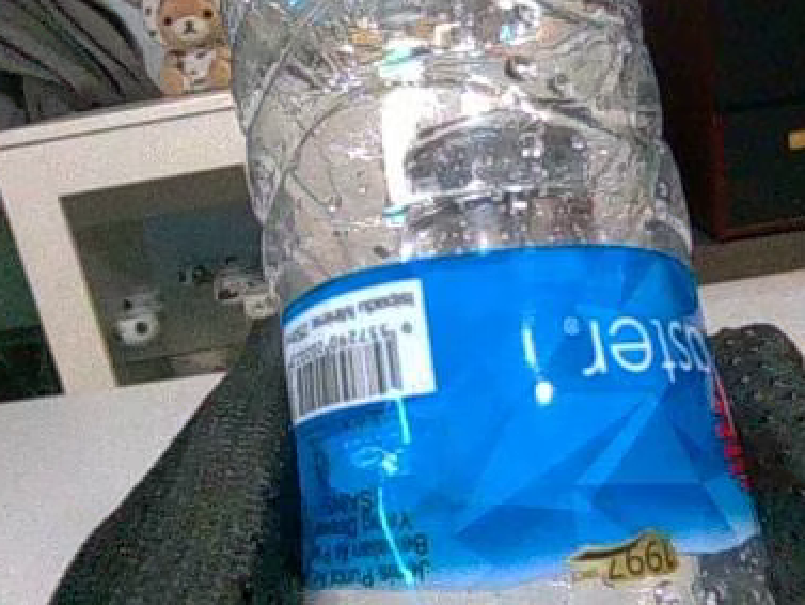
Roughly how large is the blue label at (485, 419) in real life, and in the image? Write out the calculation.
Physical size ≈ 3.8 cm
Edges: (298, 440), (721, 394)
Size in pixels = sqrt((721 - 298)^2 + (440 - 394)^2) = 425 px
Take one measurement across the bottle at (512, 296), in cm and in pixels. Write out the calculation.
Physical size ≈ 3.8 cm
Edges: (285, 315), (691, 282)
Size in pixels = sqrt((691 - 285)^2 + (315 - 282)^2) = 407 px
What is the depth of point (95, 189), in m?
0.939
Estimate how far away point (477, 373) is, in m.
0.069
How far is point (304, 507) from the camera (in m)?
0.074
